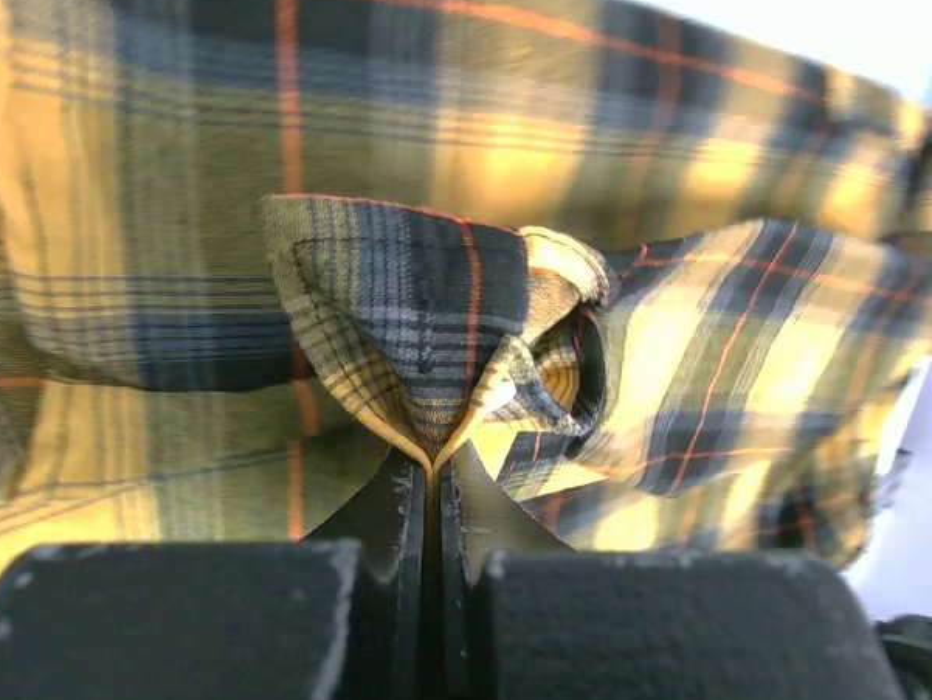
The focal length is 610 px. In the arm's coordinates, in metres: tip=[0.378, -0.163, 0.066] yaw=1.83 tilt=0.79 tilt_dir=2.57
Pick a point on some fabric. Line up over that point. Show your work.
Fabric: at (134, 396)
Going straight down, the gripper lands at: (371, 388)
Error right in the image ≈ -0.060 m
Error up in the image ≈ 0.015 m
Image right, in the arm's axes = (cos(yaw), sin(yaw)) = (cos(1.83), sin(1.83)) = (-0.256, 0.967)
Image up, in the arm's axes = (-sin(yaw), cos(yaw)) = (-0.967, -0.256)
Move = error right × image right + error up × image up = -0.060 × (-0.256, 0.967) + 0.015 × (-0.967, -0.256) = (0.001, -0.062) m
Goal = tip + move = (0.378, -0.163) + (0.001, -0.062) = (0.379, -0.225) m
Length of the move = √(0.001² + (-0.062)²) = 0.062 m
Lined up before the move (within 0.02 m)? 0.062 ≥ 0.02, so no
